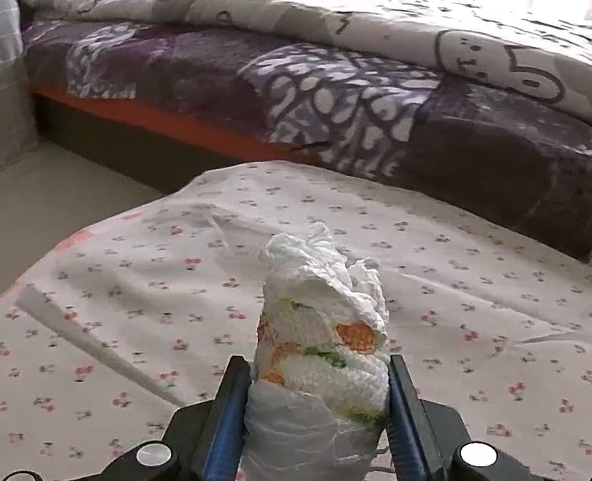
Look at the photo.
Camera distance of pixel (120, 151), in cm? 104.5 cm
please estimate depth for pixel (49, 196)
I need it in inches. 41.0 in
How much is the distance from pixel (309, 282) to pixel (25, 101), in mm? 1377 mm
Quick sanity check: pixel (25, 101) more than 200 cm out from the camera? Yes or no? No
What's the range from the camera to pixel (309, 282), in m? 0.112 m
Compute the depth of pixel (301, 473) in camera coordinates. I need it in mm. 97 mm
